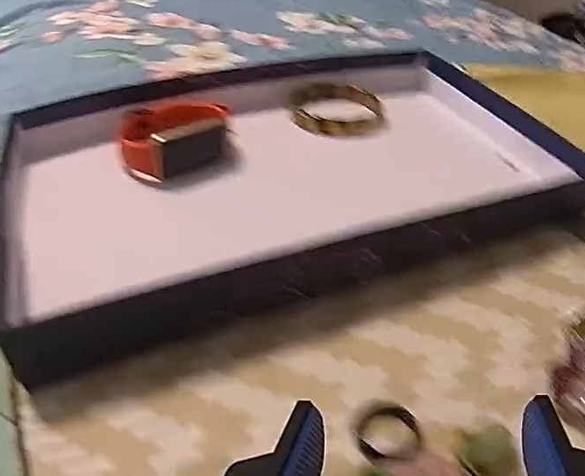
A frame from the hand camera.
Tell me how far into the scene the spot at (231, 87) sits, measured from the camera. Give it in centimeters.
34.8 centimeters
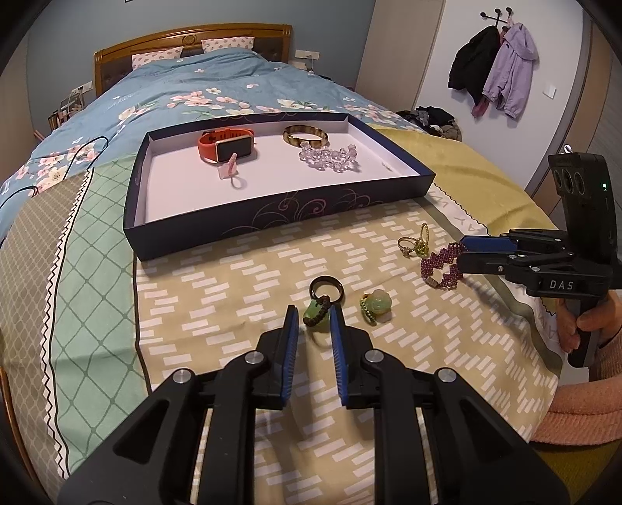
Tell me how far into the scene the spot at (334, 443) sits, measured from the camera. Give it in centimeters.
9.1 centimeters
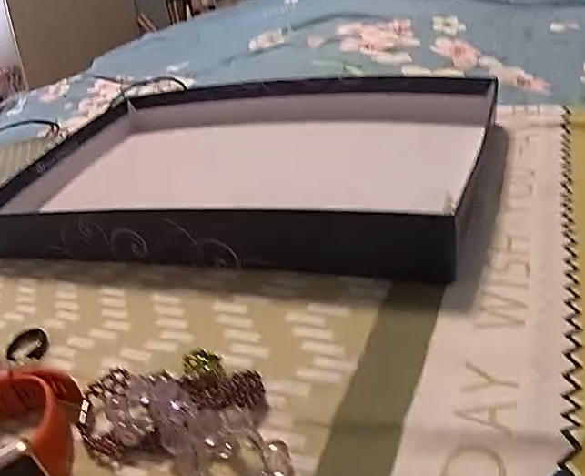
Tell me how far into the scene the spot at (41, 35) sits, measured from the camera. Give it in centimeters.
240.9 centimeters
